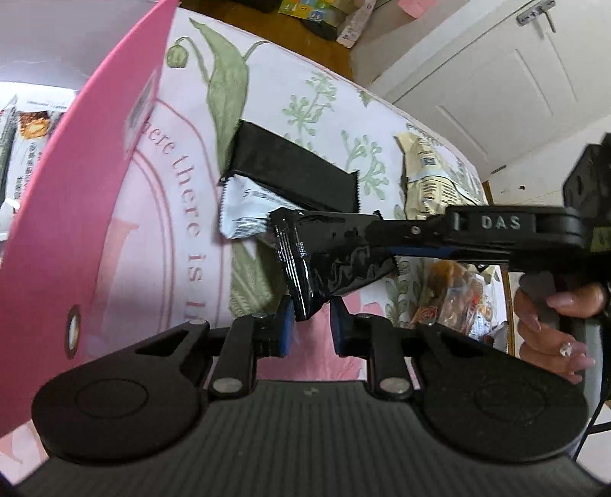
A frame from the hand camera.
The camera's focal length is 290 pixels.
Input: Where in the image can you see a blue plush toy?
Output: I don't see any blue plush toy in this image.
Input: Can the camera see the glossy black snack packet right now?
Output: Yes
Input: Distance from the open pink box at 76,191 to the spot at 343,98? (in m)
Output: 0.306 metres
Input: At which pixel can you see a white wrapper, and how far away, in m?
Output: 244,218, 0.163 metres
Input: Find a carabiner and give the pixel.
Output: I can't answer that: there isn't a carabiner in the photo.
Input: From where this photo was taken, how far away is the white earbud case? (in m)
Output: There isn't a white earbud case in this view.
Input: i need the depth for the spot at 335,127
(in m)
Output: 0.279 metres
